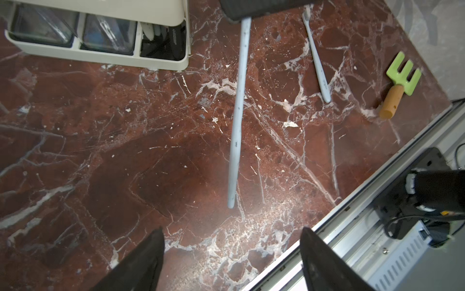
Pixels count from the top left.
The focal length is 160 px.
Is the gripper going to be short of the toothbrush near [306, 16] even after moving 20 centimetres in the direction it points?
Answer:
Yep
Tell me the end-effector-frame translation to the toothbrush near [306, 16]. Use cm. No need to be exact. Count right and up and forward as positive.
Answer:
15, 16, 34
